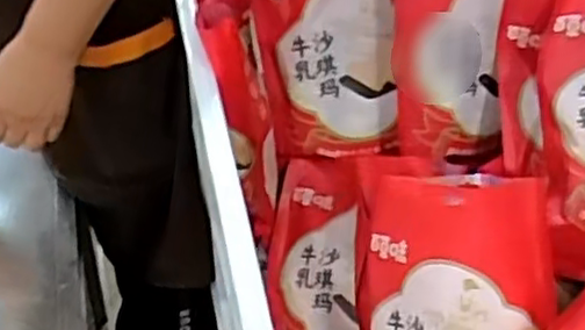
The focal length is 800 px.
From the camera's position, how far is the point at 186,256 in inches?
37.66

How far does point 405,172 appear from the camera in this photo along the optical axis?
26.70 inches

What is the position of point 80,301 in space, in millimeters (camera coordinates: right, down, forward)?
(-229, 148, 871)

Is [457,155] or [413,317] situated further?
[457,155]

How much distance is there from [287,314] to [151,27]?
1.152 ft

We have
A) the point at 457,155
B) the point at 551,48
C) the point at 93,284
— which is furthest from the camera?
the point at 93,284

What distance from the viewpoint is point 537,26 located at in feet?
2.581

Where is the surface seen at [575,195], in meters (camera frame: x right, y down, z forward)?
(0.245, 0.027, 0.683)

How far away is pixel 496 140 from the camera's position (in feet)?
2.677

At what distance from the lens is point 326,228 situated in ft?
2.611

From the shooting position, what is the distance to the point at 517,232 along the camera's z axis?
2.091 feet

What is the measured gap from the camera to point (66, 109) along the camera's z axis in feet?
2.683

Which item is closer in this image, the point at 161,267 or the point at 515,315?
the point at 515,315

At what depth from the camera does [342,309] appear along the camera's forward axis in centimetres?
77.2

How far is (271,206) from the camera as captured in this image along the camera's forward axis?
80.8cm

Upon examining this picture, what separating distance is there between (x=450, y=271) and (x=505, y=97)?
9.34 inches

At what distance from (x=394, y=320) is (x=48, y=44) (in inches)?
16.86

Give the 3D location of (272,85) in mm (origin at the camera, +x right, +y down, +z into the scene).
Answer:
(-19, -78, 790)

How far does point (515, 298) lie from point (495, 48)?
9.91 inches

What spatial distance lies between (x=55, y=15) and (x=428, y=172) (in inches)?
15.39

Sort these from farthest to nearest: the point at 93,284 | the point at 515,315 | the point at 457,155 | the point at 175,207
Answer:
the point at 93,284
the point at 175,207
the point at 457,155
the point at 515,315

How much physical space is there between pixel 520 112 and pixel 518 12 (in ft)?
0.321
